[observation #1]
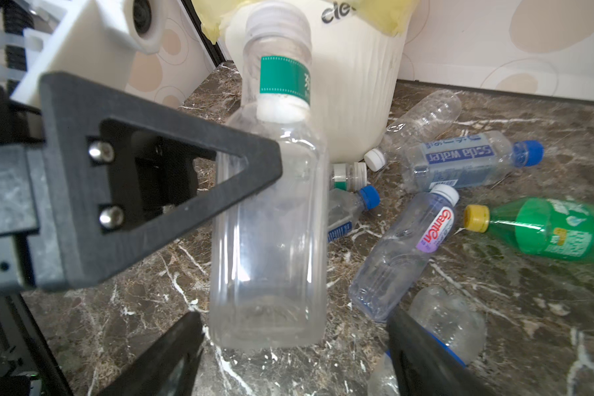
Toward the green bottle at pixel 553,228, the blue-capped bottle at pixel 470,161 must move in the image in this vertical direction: down.
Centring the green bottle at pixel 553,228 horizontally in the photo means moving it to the left.
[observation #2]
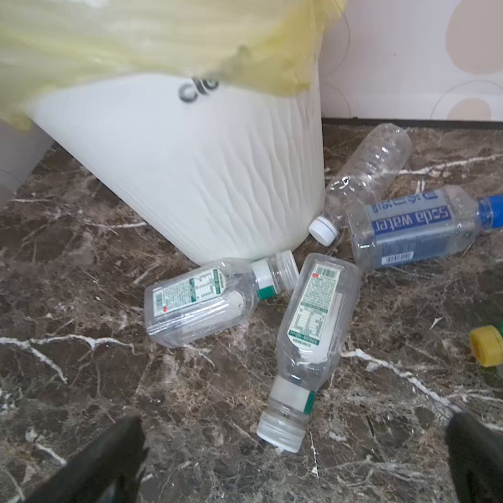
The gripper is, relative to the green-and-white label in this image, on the left.
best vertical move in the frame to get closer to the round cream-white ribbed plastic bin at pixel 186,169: up
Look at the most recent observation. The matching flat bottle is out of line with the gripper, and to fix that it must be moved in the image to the right.
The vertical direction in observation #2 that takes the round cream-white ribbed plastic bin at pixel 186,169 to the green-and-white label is down.
